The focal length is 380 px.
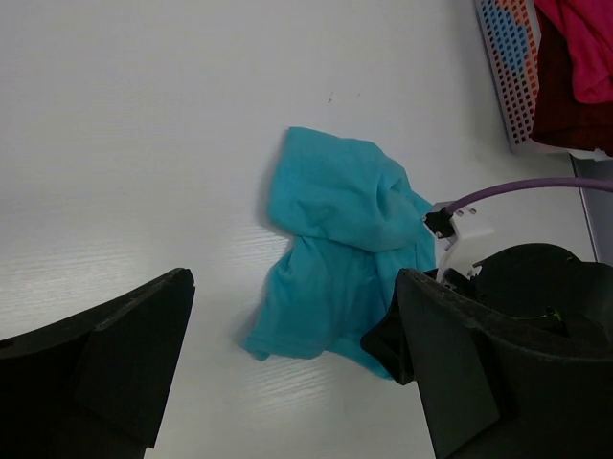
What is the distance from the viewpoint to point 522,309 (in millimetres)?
196

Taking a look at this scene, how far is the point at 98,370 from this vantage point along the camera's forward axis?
85 mm

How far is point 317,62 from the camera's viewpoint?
473 millimetres

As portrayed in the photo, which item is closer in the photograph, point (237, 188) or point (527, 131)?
point (237, 188)

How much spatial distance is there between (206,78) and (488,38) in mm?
447

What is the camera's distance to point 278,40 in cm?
45.7

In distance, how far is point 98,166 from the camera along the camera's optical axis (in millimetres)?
361

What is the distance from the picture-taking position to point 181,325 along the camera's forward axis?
0.456 feet

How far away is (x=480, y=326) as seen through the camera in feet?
0.282

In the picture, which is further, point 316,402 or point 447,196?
point 447,196

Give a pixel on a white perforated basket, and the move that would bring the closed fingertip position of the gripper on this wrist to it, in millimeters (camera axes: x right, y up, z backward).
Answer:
[508, 67], offset (299, 264, -398)

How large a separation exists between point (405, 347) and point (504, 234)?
32.0cm

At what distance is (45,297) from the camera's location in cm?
33.0

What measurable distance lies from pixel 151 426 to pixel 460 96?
1.933 feet

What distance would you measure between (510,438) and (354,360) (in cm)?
37.4

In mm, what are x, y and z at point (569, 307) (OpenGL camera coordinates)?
(129, -36, -184)

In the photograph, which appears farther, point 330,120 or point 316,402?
point 330,120

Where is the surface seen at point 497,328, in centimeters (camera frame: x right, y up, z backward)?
(4.3, -2.1, -8.5)
